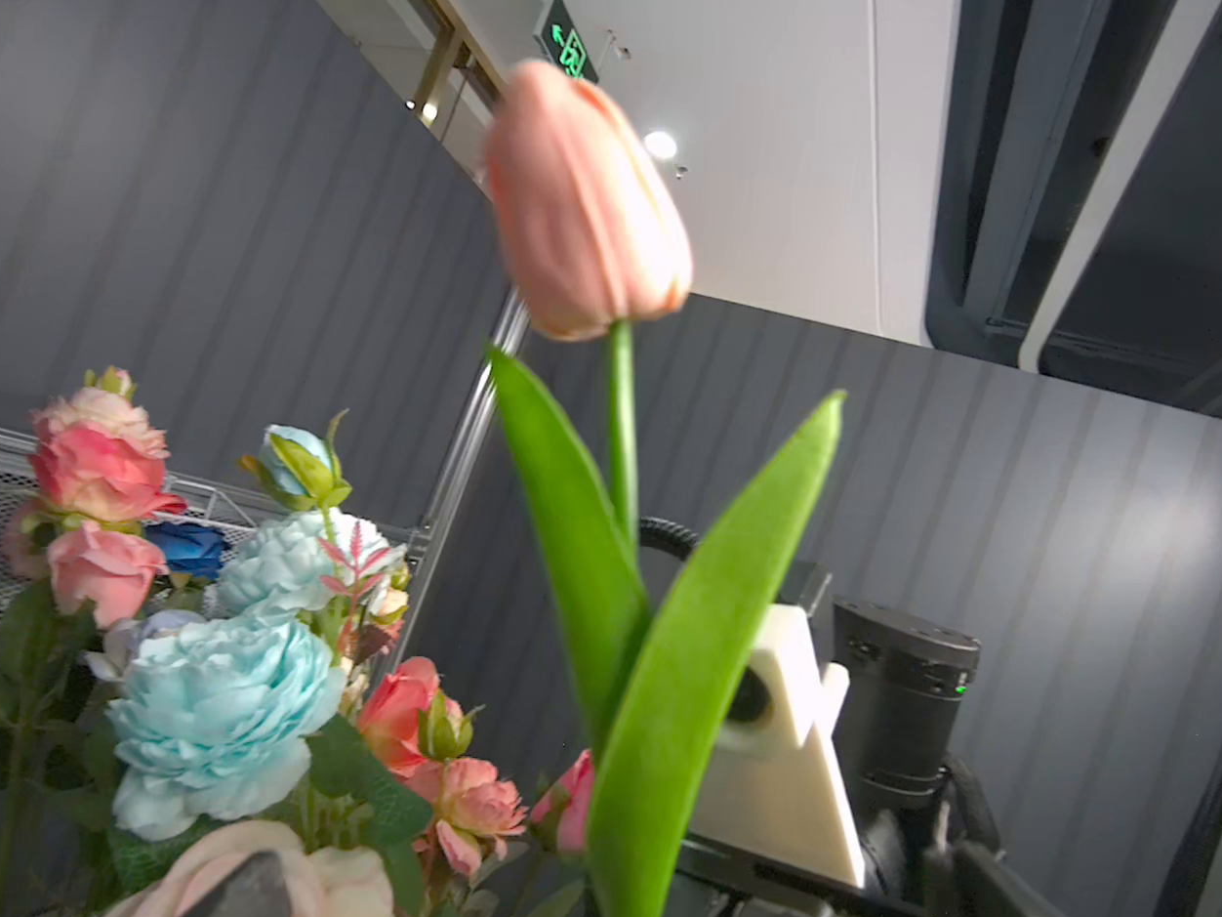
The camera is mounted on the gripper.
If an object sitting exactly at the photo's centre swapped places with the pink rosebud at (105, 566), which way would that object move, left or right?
Left.
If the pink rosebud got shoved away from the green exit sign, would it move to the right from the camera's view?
No.
